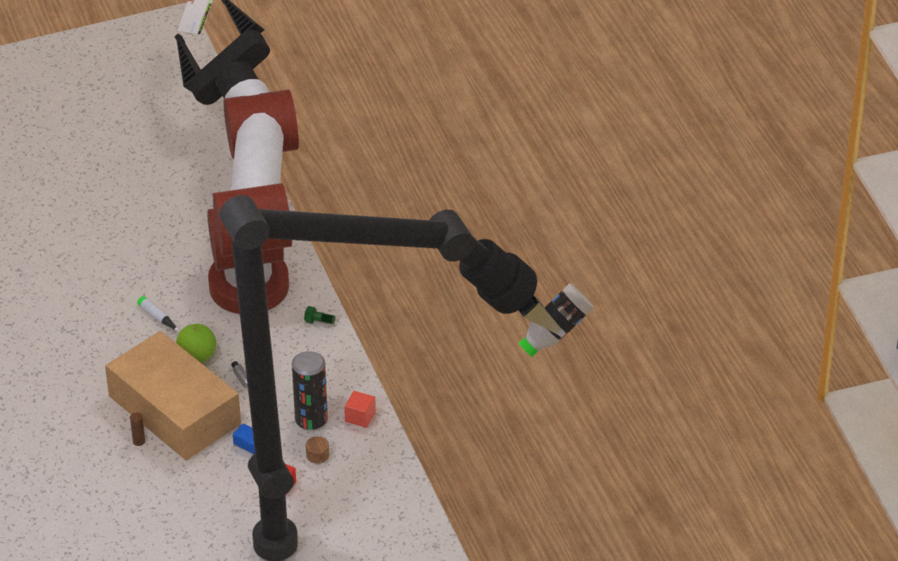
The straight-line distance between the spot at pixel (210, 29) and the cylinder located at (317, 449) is two hundred sixteen centimetres.
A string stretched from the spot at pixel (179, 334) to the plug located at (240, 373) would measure twelve centimetres.
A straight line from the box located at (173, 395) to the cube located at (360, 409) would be thirty centimetres long.
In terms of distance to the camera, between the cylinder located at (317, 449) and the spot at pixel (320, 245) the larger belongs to the spot at pixel (320, 245).
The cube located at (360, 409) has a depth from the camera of four hundred sixty-three centimetres.
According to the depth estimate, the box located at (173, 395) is four hundred sixty-one centimetres from the camera.
